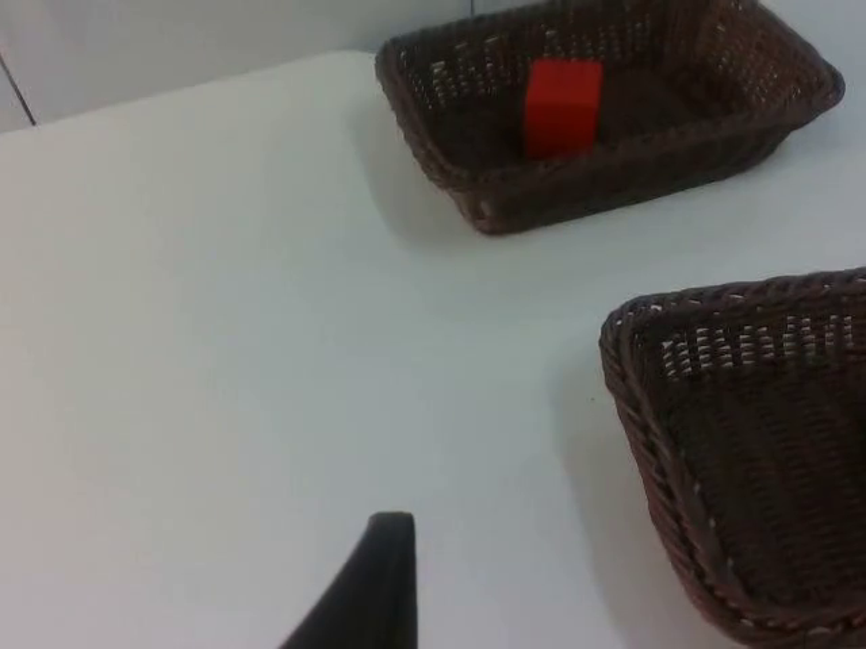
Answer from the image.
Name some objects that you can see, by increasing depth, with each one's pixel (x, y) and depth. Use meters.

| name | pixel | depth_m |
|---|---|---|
| brown wicker basket | [742, 407] | 0.462 |
| red block | [563, 98] | 0.564 |
| brown wicker basket | [698, 92] | 0.649 |

